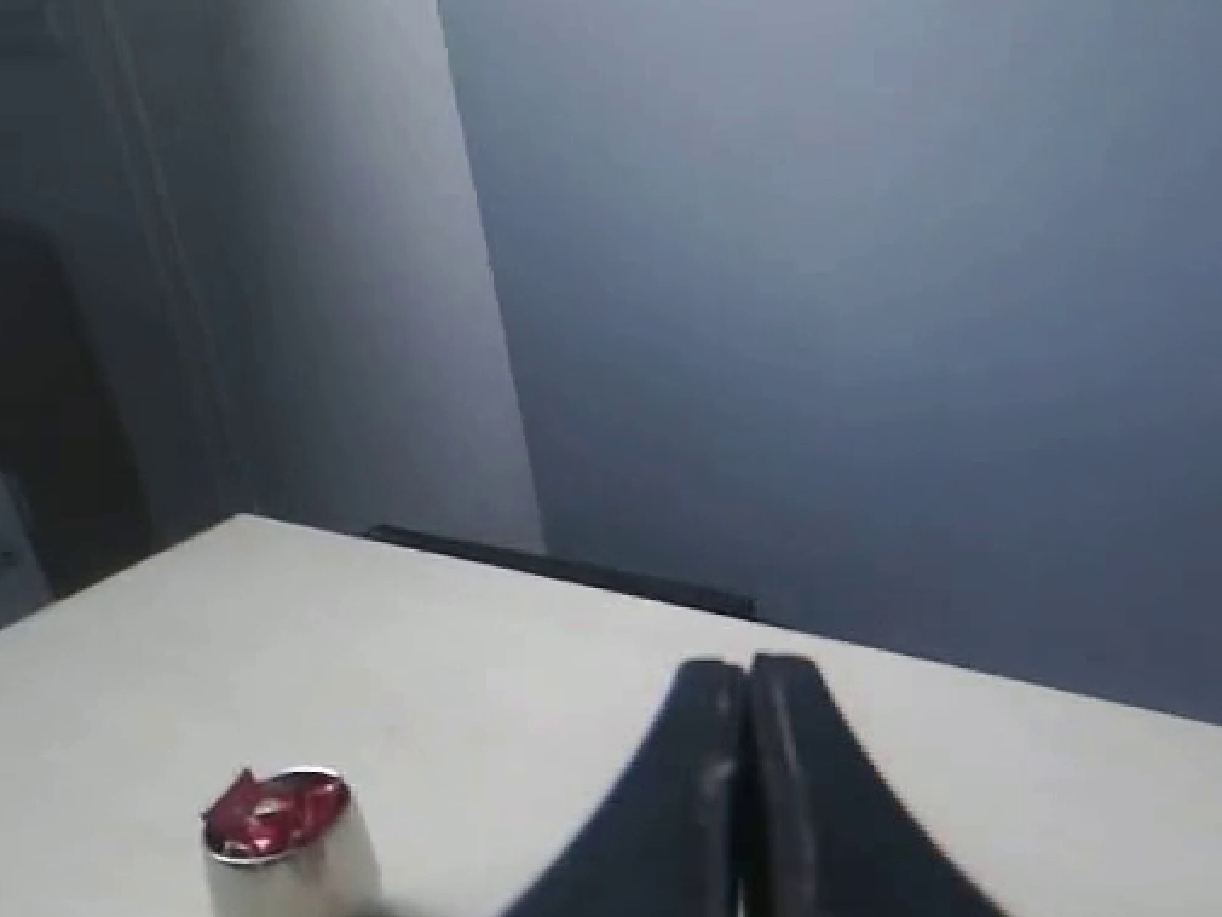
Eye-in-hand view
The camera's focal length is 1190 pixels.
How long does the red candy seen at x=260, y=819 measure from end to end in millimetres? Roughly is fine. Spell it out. Sixty-four millimetres
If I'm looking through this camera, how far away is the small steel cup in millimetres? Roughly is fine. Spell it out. Five hundred thirty-nine millimetres
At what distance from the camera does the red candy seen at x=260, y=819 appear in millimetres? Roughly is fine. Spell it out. Five hundred forty-eight millimetres
